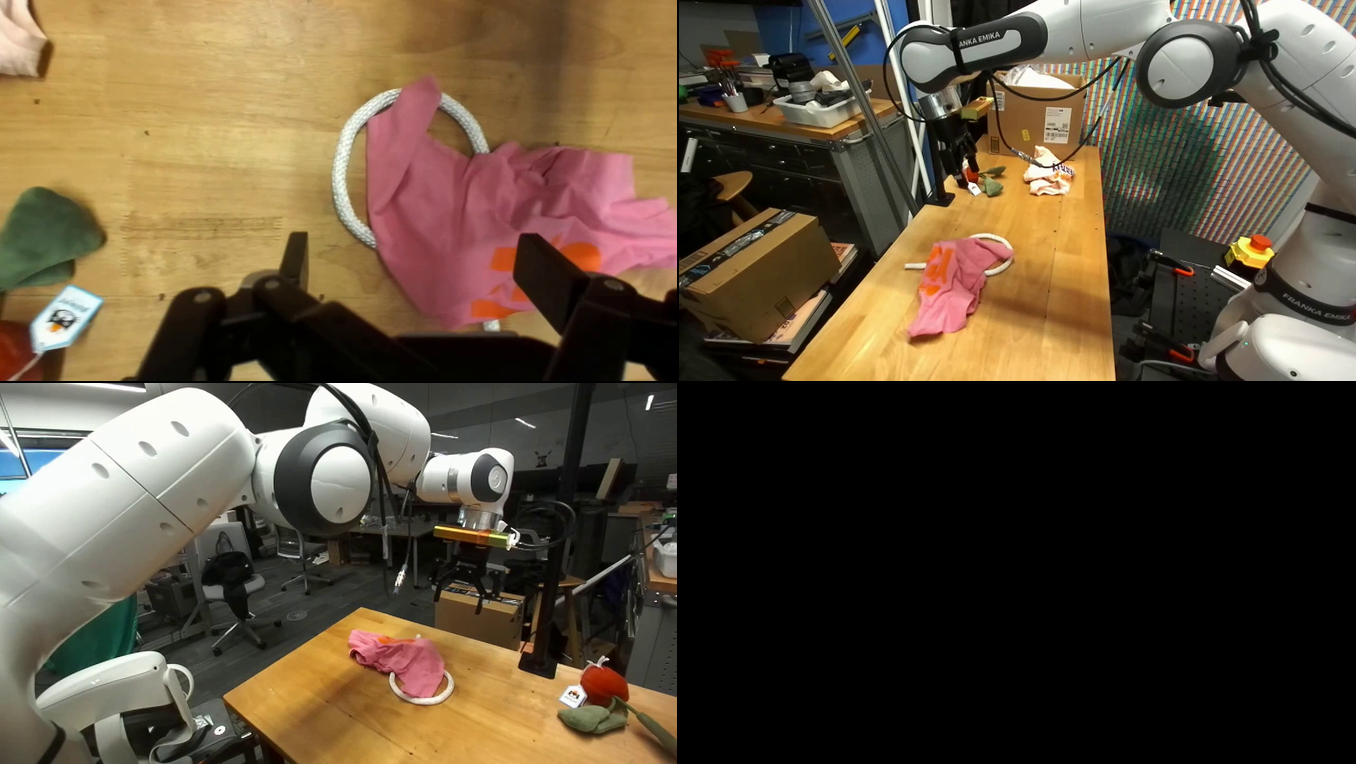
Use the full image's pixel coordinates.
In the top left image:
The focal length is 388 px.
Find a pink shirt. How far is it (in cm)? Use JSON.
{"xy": [449, 211], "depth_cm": 35.1}
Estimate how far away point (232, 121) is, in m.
0.347
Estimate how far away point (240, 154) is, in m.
0.347
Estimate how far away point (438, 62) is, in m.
0.364
